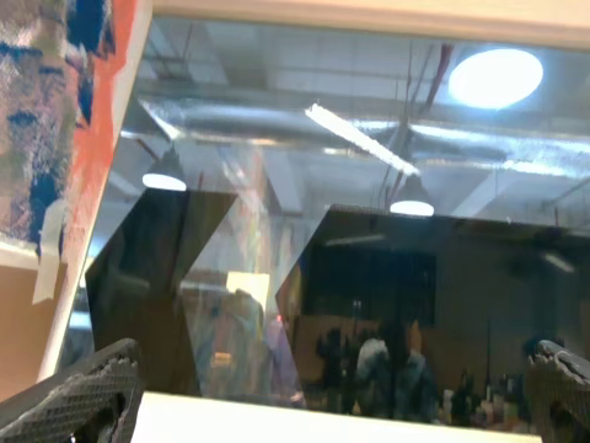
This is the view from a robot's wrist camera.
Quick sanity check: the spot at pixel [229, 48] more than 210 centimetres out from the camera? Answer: No
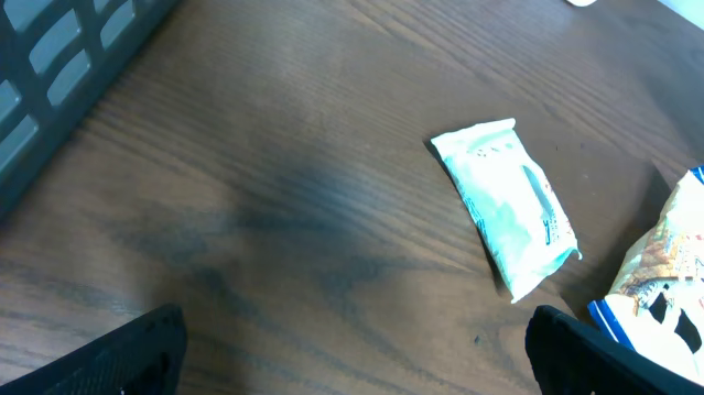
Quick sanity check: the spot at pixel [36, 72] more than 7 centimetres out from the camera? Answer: Yes
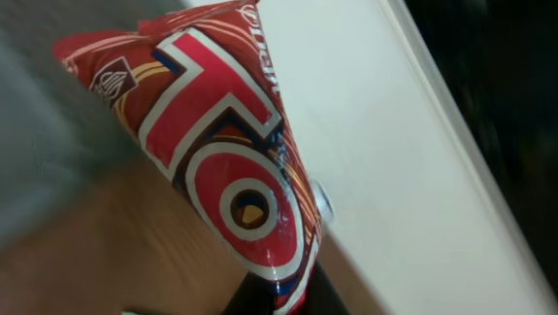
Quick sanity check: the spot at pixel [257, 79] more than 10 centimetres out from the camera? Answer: No
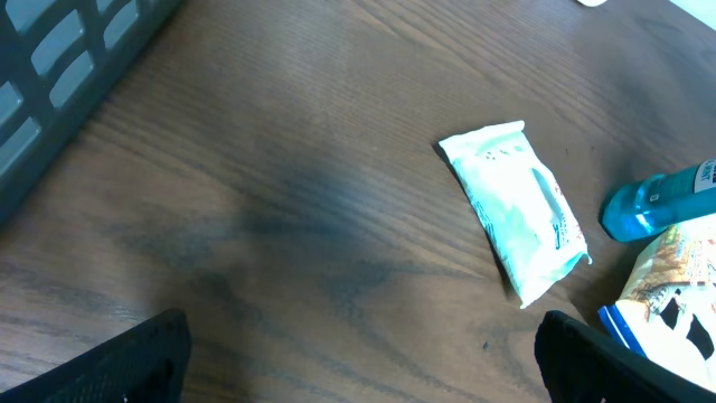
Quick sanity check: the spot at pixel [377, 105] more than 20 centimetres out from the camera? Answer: Yes
